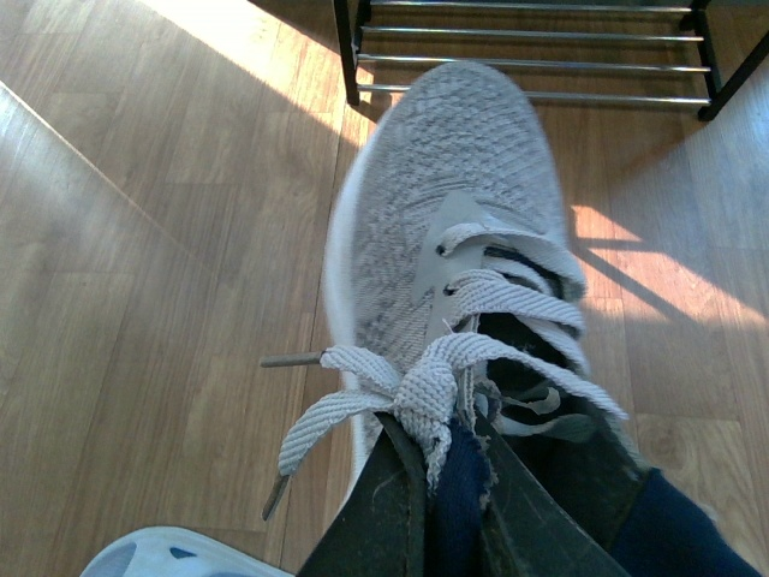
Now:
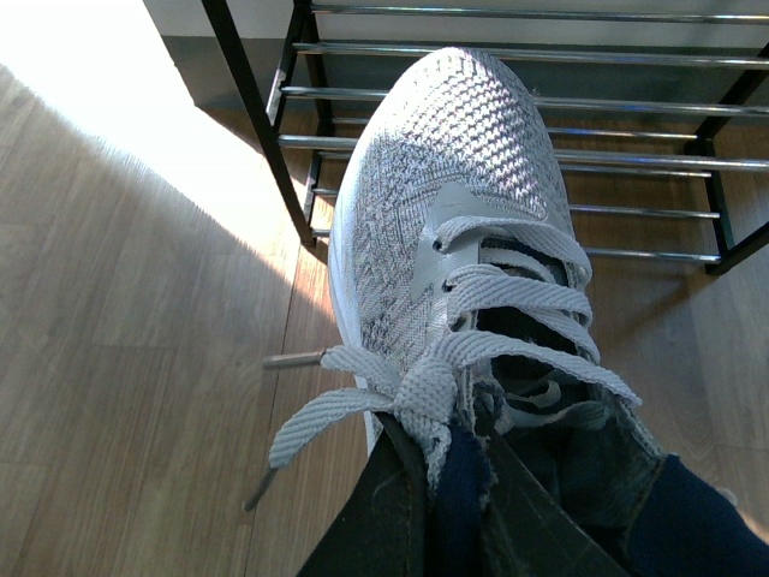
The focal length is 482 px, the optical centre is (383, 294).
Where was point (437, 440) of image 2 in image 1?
on the gripper
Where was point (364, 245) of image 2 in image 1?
moved
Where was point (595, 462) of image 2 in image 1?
moved
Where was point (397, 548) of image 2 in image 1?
on the gripper
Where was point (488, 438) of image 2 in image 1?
on the gripper
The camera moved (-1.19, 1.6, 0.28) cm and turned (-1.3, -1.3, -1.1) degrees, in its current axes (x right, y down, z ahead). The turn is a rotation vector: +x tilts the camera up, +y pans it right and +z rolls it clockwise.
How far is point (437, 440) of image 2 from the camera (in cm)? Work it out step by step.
Same point in image 1: it moves with the camera, so can't triangulate
Depth: about 7.5 cm
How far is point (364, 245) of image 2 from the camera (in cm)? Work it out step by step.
Same point in image 1: it moved, so can't triangulate
Depth: about 15.9 cm
